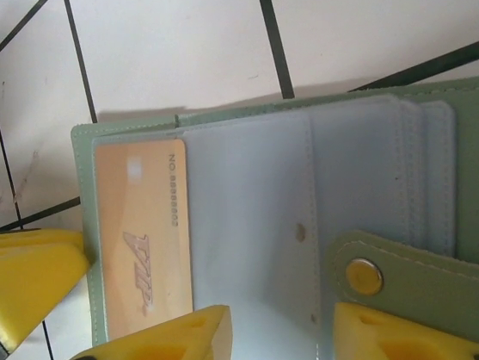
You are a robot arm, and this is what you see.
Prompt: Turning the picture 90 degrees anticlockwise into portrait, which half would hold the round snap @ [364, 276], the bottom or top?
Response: top

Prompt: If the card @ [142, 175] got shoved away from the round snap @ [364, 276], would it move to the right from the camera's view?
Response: no

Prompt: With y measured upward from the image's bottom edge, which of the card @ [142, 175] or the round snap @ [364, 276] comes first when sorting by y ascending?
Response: the round snap

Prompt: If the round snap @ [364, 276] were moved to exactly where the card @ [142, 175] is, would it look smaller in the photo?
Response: yes

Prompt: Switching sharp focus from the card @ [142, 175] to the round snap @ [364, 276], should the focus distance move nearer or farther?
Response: nearer

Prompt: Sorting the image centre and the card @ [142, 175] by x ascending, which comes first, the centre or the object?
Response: the object

